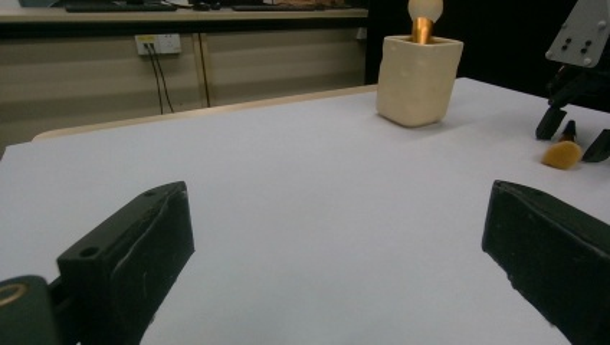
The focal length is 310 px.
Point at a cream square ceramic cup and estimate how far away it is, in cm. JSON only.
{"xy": [417, 69], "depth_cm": 38.4}
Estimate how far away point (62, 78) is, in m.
1.207
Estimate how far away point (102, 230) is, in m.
0.066
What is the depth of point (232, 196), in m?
0.282
